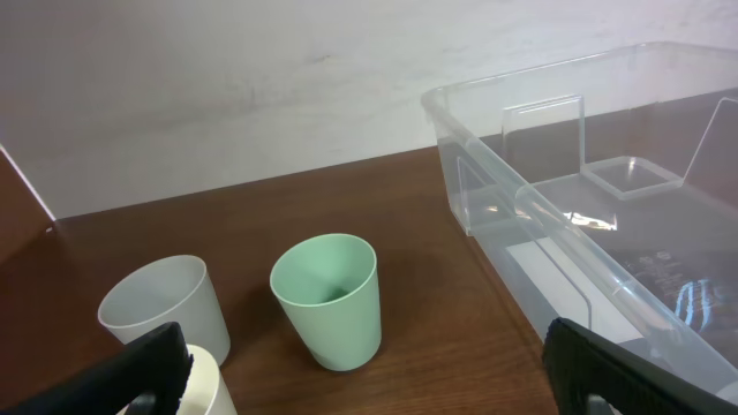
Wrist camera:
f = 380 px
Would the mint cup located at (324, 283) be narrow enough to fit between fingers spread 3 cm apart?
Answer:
no
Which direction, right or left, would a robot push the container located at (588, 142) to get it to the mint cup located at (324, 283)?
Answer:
left
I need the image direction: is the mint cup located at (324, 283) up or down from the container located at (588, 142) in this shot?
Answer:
down
